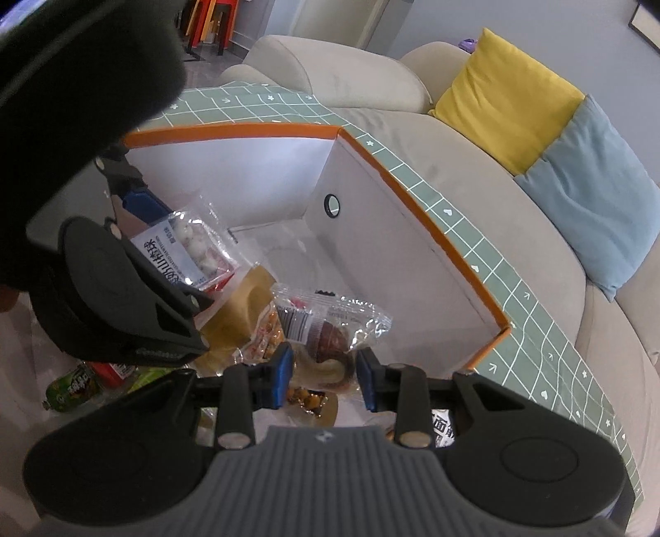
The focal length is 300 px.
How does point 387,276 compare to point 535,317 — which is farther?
point 535,317

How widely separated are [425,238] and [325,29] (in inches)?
101.31

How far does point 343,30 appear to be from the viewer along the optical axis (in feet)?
6.507

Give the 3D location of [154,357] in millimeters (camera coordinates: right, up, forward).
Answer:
(-59, -27, 93)

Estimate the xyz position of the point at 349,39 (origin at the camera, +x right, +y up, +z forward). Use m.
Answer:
(0.214, 2.082, 2.106)

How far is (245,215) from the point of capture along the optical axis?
279 mm

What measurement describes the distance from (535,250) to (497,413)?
0.593 meters

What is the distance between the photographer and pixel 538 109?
2.092ft

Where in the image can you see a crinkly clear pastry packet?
(330, 326)

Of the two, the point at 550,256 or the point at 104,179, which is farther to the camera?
the point at 550,256

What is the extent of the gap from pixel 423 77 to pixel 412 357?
1069 millimetres

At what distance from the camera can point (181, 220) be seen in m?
0.192

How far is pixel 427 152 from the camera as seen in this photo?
57.5cm

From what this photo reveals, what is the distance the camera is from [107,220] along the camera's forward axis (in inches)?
3.65

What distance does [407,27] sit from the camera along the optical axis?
105.8 centimetres

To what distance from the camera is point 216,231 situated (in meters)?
0.208

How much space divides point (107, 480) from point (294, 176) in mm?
266

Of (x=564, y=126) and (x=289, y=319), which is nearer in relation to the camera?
(x=289, y=319)
